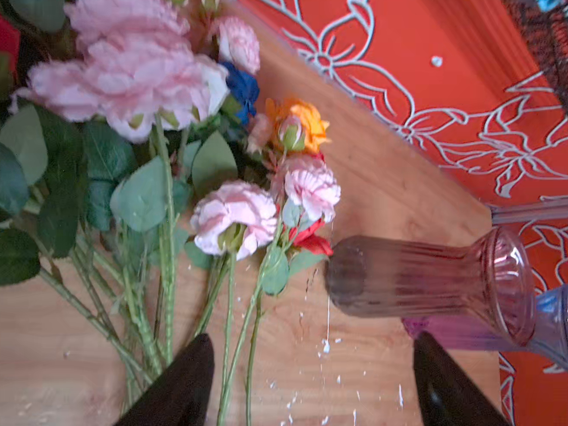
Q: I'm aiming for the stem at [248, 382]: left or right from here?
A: The lateral correction needed for the stem at [248, 382] is to the left.
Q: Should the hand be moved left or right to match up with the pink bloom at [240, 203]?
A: Aligning the TCP with the pink bloom at [240, 203] requires a shift to the left.
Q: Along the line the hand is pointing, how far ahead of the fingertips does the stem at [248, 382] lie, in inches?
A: The axial distance from the jaws to the stem at [248, 382] is 4.9 in.
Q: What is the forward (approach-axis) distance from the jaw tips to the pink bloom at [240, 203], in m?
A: Only counting the approach direction, the pink bloom at [240, 203] is forward of the fingertip plane by 0.160 m.
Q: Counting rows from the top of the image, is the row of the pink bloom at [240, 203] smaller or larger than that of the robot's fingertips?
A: The row number is smaller for the pink bloom at [240, 203].
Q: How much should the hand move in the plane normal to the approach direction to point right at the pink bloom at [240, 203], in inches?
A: The sideways and vertical offset from the gripper's axis to the pink bloom at [240, 203] is 2.4 in left and 1.7 in down.
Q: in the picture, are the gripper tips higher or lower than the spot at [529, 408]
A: In the picture, the gripper tips appear higher than the spot at [529, 408].
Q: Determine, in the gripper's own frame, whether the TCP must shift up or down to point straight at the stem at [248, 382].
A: To aim directly at the stem at [248, 382], the end effector must shift, in its own frame, down.
